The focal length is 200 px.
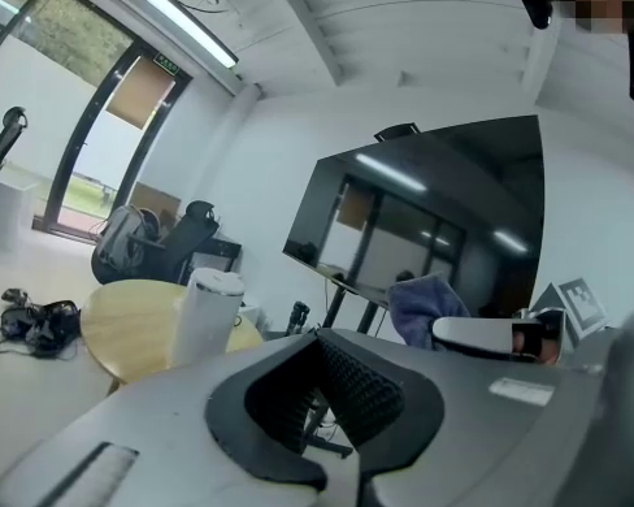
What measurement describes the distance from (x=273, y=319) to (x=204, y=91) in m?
2.99

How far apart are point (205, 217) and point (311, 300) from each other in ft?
3.20

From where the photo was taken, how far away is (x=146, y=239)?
0.88 m

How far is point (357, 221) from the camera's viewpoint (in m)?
0.85

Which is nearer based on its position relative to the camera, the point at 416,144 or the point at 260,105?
the point at 416,144

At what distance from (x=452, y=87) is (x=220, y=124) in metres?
2.78

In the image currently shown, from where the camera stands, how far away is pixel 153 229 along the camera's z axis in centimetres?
105.0

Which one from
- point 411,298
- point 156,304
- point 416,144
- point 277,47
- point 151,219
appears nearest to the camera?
point 411,298

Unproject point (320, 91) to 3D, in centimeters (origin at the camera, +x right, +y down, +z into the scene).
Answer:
(4.7, -175.1, 170.2)

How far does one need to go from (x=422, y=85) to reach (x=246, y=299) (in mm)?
2366

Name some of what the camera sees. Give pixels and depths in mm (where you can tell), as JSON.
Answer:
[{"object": "kettle", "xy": [207, 313], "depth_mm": 387}, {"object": "cloth", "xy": [422, 306], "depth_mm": 183}, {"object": "table", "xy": [138, 330]}]

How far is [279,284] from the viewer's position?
5.040 feet

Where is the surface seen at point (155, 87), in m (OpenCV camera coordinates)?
(-2.099, -2.059, 1.513)

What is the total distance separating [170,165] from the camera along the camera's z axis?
197.4 centimetres

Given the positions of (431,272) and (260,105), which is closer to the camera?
(431,272)

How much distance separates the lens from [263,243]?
5.501ft

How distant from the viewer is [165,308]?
57.7 centimetres

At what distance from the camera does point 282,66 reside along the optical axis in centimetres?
165.2
